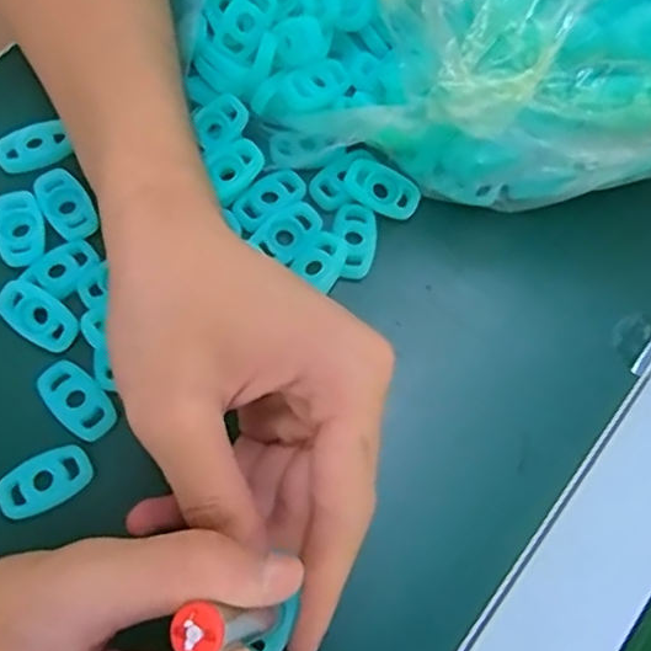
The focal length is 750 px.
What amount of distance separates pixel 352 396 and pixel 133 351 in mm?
64

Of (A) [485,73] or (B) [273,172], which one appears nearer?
(A) [485,73]

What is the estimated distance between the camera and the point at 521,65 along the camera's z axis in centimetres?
25.4

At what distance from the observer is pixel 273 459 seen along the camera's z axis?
0.247m

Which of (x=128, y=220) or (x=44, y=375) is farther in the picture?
(x=44, y=375)

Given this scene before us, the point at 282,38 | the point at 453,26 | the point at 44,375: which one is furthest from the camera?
the point at 282,38

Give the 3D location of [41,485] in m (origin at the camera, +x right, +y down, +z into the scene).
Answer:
(-0.099, 0.056, 0.260)

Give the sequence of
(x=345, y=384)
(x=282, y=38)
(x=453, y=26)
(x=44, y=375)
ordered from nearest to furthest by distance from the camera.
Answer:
(x=345, y=384) < (x=453, y=26) < (x=44, y=375) < (x=282, y=38)

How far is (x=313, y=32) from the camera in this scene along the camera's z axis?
0.297 metres

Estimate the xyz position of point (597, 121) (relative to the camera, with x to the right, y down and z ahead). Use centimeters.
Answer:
(9.6, -7.2, 26.4)

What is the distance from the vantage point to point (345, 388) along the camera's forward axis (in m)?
0.208

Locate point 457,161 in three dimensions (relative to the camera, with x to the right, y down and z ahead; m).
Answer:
(0.051, -0.063, 0.291)

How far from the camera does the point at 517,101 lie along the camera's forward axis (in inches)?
10.15

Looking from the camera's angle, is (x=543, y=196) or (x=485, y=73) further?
(x=543, y=196)

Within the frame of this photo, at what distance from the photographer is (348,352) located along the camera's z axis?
209mm

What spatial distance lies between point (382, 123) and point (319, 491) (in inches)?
5.58

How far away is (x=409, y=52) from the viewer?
31.8 cm

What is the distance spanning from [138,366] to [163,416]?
16 millimetres

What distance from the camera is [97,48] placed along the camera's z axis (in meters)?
0.266

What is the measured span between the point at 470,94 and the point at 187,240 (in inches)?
4.32

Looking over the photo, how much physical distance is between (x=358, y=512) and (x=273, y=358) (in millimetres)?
49

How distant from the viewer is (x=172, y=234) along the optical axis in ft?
0.741

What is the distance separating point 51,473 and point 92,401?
0.094 feet
